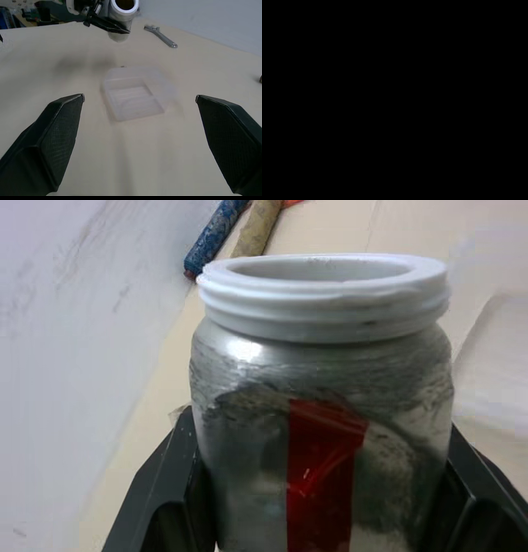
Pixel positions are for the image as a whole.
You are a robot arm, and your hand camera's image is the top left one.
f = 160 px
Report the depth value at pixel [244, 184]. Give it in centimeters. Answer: 6.1 cm or so.
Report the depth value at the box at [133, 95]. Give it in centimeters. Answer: 33.3 cm or so.
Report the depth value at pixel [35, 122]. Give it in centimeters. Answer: 6.2 cm or so.
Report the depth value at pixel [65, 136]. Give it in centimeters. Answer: 7.3 cm or so.
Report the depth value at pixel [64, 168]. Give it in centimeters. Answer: 7.1 cm or so.
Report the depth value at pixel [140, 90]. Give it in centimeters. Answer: 34.8 cm or so.
